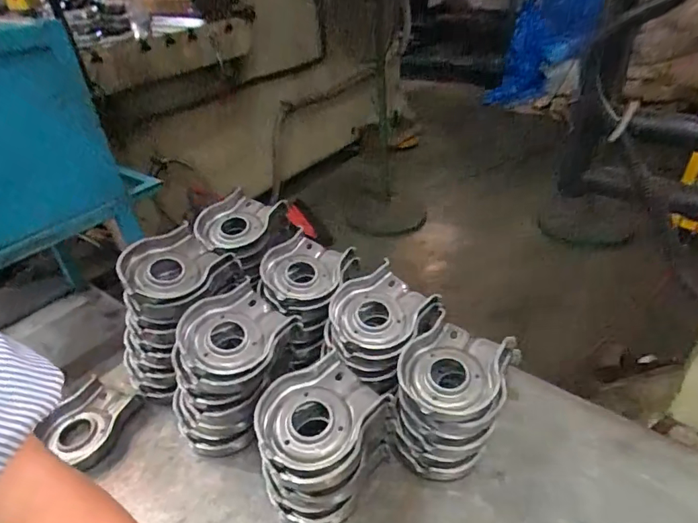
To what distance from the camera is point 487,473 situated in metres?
0.514

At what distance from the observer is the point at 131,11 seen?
5.399ft

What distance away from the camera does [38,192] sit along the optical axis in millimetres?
1117

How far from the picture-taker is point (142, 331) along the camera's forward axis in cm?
57.3

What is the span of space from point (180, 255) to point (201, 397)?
0.191m

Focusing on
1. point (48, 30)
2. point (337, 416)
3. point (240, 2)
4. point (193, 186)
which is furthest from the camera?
point (193, 186)

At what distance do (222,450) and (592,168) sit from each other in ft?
1.657

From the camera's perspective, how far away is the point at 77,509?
24.3cm

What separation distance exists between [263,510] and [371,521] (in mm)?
115

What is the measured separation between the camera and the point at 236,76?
241.6cm

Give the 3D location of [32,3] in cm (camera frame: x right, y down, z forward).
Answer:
(-81.9, -66.9, 122.7)

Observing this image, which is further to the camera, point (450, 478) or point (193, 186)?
point (193, 186)

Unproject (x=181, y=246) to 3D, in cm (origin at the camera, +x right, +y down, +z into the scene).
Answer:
(-22.4, -2.0, 62.6)

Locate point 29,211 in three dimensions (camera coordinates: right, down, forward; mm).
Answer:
(-762, -120, 1130)

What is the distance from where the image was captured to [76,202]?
3.743 ft

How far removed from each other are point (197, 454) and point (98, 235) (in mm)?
1860

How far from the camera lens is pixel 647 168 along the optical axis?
41.0 cm

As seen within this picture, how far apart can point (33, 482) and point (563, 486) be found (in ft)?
1.581

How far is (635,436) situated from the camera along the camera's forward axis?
1.766 feet

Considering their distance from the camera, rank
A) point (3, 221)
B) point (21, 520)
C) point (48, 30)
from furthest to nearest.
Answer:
point (3, 221) > point (48, 30) > point (21, 520)

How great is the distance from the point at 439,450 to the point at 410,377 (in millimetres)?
80

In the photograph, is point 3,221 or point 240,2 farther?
point 240,2

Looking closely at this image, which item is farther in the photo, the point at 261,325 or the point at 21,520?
the point at 261,325
